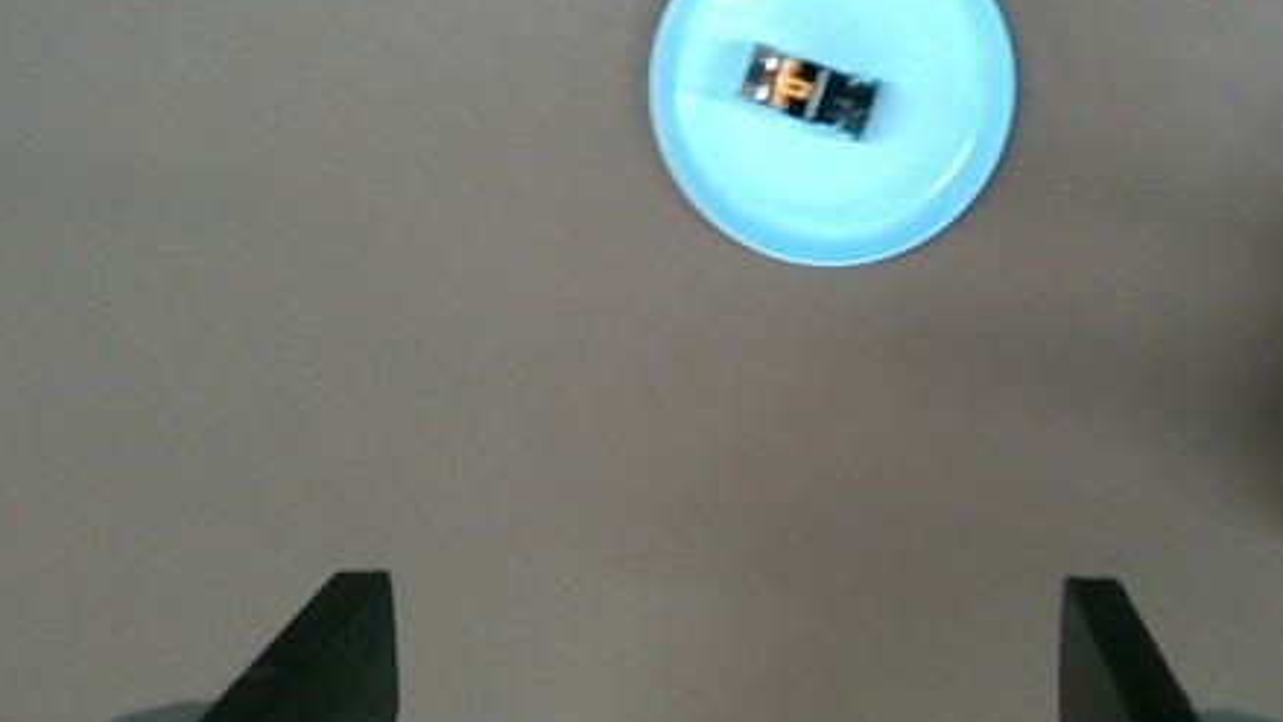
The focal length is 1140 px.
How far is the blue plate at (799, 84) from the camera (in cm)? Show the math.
Physical size: about 18.8 cm
Opposite edges: (650, 84), (1015, 84)
Size in pixels = 1015 - 650 = 365 px
Depth = focal length * physical size / size in pixels = 1140 * 18.8 / 365 = 58.7 cm
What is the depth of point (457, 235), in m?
0.618
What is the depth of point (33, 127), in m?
0.613
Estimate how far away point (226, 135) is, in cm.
61.2
